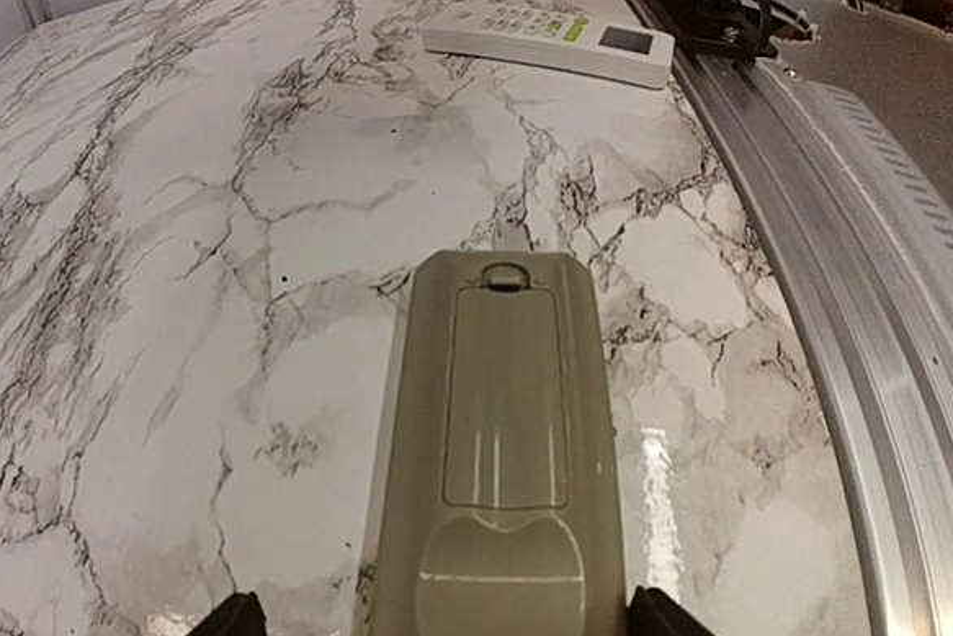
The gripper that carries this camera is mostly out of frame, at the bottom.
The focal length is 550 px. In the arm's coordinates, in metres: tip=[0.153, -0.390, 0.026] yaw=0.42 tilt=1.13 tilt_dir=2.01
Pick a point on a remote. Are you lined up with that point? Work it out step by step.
Remote: at (577, 43)
Spot straight below the gripper: (446, 624)
Gap right in the picture ≈ 0.072 m
Gap up in the picture ≈ 0.258 m
Picture right, in the arm's axes = (cos(yaw), sin(yaw)) = (cos(0.42), sin(0.42)) = (0.913, 0.408)
Picture up, in the arm's axes = (-sin(yaw), cos(yaw)) = (-0.408, 0.913)
Move = gap right × picture right + gap up × picture up = 0.072 × (0.913, 0.408) + 0.258 × (-0.408, 0.913) = (-0.040, 0.265) m
Target = tip + move = (0.153, -0.390) + (-0.040, 0.265) = (0.113, -0.125) m
Length of the move = √((-0.040)² + 0.265²) = 0.268 m
Lined up (within 0.02 m)? 0.268 ≥ 0.02, so no
